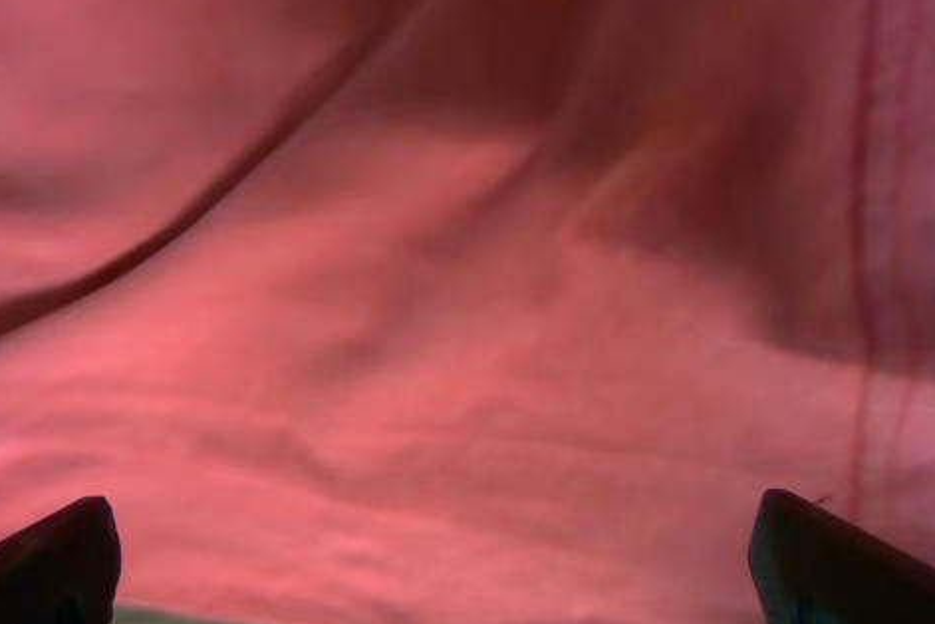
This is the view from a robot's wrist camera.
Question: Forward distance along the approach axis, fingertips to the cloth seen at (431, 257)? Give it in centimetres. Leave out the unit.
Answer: 7.2

